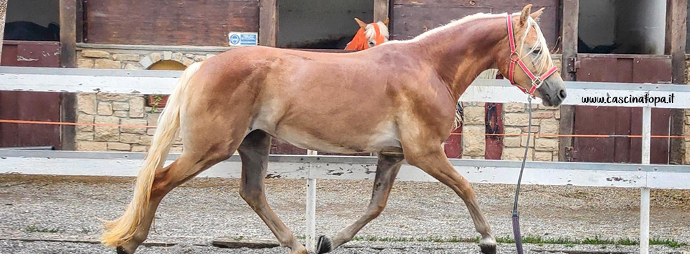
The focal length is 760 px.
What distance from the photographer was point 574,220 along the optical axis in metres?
7.17

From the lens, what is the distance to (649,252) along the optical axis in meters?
5.29

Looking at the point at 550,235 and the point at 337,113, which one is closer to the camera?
the point at 337,113

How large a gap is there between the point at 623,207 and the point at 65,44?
23.4 feet

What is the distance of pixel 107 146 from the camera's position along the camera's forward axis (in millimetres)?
10078

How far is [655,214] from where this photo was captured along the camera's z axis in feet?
25.4

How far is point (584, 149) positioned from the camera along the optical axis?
34.2ft

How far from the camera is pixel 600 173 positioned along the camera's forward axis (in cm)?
496

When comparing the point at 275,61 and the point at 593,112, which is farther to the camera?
the point at 593,112

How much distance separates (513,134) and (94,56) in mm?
5660

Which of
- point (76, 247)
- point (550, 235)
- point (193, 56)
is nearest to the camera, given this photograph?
point (76, 247)

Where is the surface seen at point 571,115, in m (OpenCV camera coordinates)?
(3.05, -0.15, 10.22)

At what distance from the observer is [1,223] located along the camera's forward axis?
6090 millimetres

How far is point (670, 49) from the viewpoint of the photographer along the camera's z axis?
33.5ft

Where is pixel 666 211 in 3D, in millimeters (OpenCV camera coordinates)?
(3364, 885, 7957)

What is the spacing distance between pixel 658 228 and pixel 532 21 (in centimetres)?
323

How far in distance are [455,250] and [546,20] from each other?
576 centimetres

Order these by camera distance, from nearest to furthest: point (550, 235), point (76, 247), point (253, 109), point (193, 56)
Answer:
point (253, 109)
point (76, 247)
point (550, 235)
point (193, 56)

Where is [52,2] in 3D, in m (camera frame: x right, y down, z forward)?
(-5.62, -2.40, 14.62)

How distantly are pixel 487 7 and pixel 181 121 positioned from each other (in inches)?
262

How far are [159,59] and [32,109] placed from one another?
1845mm

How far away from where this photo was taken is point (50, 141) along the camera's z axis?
10.2 metres
